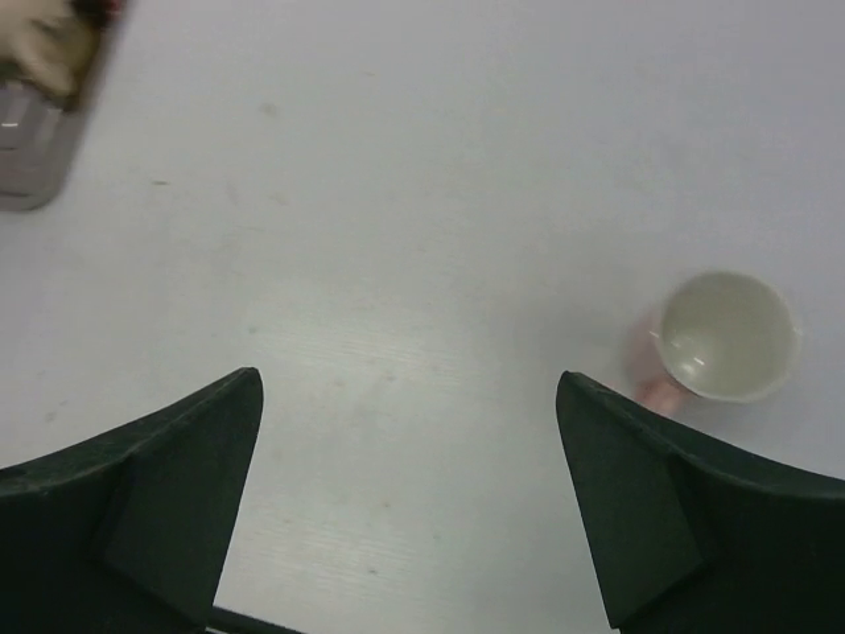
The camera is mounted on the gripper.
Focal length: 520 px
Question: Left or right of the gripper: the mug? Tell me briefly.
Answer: The mug? right.

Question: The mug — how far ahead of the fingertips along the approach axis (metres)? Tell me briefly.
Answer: About 0.131 metres.

